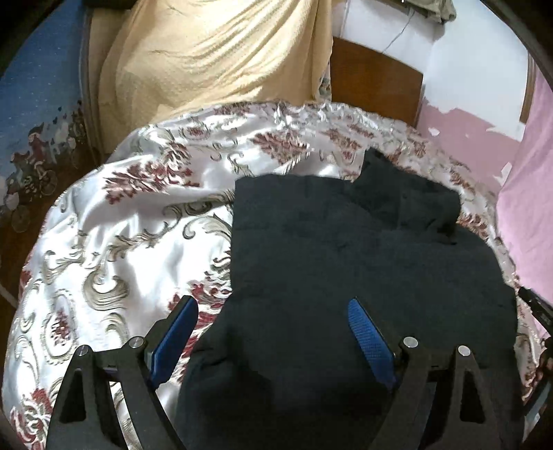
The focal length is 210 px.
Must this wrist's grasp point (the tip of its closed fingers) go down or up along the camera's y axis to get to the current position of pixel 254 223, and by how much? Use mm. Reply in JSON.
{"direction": "up", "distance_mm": 52}

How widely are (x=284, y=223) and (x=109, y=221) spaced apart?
0.22 m

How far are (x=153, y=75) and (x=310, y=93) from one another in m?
0.88

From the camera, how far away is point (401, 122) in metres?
1.09

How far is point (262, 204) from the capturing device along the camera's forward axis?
0.23 m

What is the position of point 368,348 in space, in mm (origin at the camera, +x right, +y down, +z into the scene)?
(43, 48, 80)

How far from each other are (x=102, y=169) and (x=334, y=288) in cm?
37.6

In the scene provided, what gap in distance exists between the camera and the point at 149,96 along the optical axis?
0.63 meters

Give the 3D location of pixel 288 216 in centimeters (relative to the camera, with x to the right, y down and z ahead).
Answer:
(1.6, -2.6, 22.5)

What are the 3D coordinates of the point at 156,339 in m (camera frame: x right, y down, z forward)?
(-0.047, 0.040, 0.070)

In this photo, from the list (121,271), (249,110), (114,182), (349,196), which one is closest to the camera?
(121,271)

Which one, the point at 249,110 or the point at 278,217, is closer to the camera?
the point at 278,217

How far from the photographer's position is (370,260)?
0.22m

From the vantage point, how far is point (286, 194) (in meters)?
0.26

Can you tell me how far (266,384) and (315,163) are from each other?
0.38 m

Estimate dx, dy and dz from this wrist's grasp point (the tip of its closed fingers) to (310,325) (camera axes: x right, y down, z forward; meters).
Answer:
(0.028, 0.028, 0.018)

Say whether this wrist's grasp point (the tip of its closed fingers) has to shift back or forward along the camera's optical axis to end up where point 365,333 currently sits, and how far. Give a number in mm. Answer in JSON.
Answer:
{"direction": "back", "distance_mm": 45}

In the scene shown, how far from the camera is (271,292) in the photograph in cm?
16.2

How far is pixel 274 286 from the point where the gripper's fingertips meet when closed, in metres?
0.04

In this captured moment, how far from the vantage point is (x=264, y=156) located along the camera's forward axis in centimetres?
39.4

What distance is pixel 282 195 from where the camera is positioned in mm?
250

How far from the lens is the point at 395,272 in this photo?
21.2 centimetres

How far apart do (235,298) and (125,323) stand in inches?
4.39

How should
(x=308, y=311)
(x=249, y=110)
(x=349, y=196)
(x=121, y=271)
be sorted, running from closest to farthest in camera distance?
(x=308, y=311) → (x=121, y=271) → (x=349, y=196) → (x=249, y=110)

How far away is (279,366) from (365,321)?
0.07 metres

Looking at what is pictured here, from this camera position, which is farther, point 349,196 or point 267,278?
point 349,196

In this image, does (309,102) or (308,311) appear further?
(309,102)
